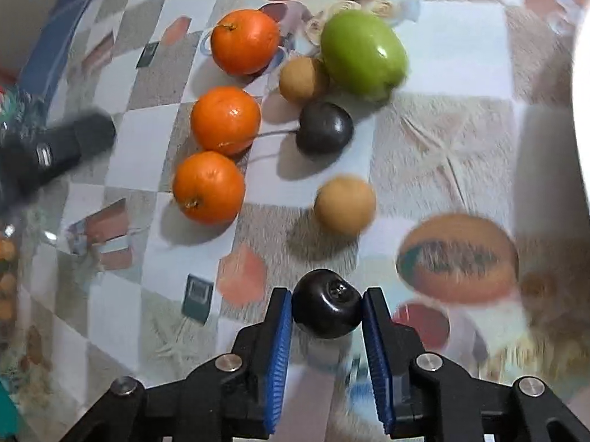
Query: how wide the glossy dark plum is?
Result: about 27 millimeters
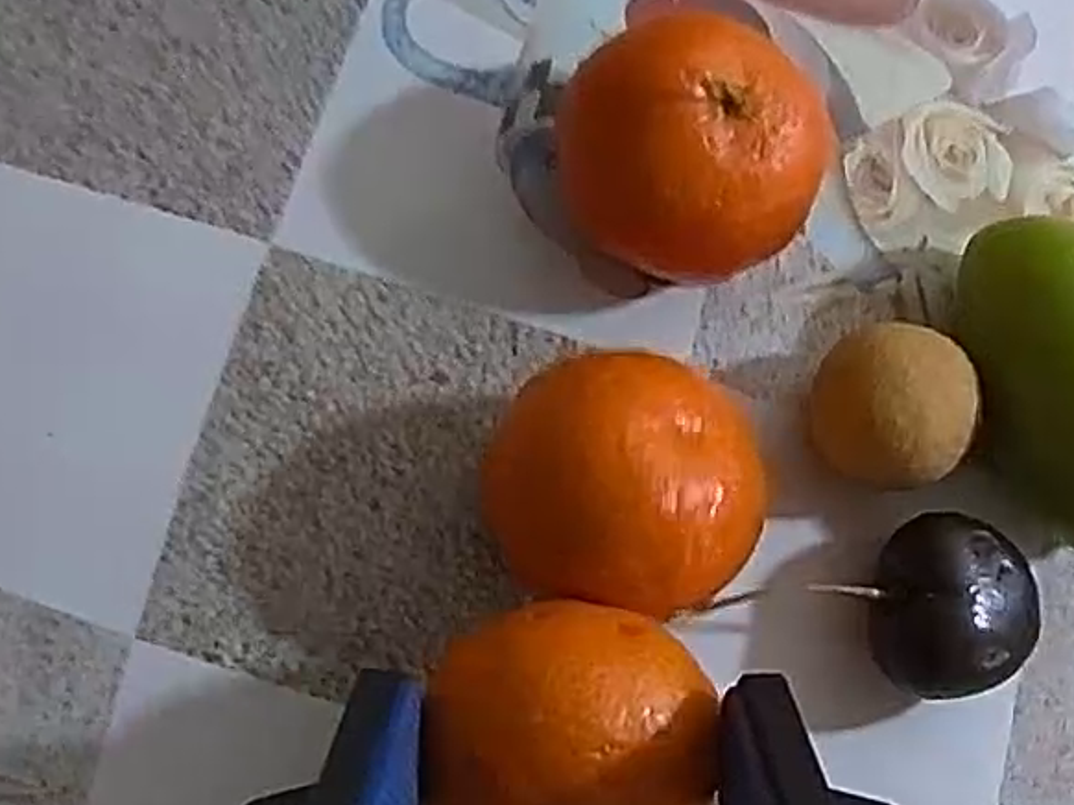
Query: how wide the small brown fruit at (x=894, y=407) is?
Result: about 26 millimeters
